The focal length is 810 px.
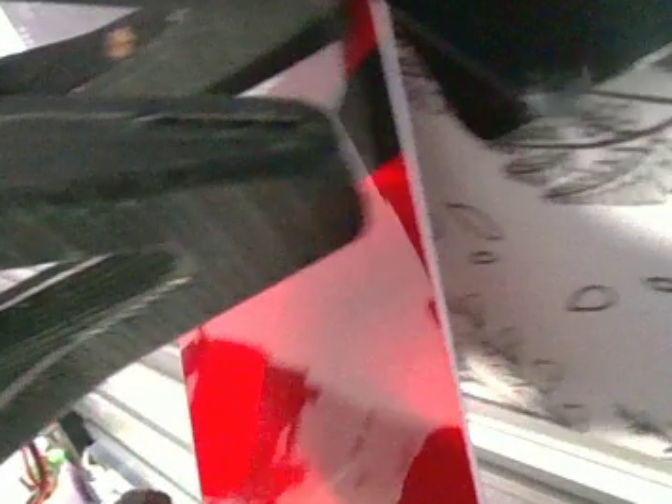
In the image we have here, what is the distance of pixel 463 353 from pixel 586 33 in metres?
0.048

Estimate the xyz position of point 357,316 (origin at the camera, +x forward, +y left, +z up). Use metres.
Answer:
(0.087, -0.002, -0.007)

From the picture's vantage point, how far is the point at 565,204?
0.074 meters

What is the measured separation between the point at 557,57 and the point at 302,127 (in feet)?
0.072

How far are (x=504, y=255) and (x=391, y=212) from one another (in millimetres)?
14

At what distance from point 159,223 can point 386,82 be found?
0.028 metres

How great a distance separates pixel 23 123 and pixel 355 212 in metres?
0.027

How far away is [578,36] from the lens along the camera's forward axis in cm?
6.4

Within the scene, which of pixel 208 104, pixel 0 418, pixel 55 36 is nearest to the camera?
pixel 208 104

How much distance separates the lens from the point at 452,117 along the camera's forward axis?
0.259 ft

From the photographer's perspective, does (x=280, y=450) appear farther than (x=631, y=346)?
Yes

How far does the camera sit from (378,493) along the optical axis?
87mm

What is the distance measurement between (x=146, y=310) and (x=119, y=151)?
0.021 m

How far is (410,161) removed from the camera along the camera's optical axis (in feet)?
0.253

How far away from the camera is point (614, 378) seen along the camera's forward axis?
0.270ft

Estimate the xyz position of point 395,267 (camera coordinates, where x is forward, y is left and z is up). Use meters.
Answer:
(0.081, -0.006, -0.001)

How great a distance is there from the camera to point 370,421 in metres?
0.087

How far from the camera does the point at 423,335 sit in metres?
0.080

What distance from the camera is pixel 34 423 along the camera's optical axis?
0.085m

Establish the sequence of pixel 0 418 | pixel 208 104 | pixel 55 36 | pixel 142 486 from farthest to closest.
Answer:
1. pixel 142 486
2. pixel 55 36
3. pixel 0 418
4. pixel 208 104

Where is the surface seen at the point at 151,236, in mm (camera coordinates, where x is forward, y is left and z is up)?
(62, 14, 1)

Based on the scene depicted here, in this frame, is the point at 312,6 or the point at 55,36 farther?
the point at 55,36
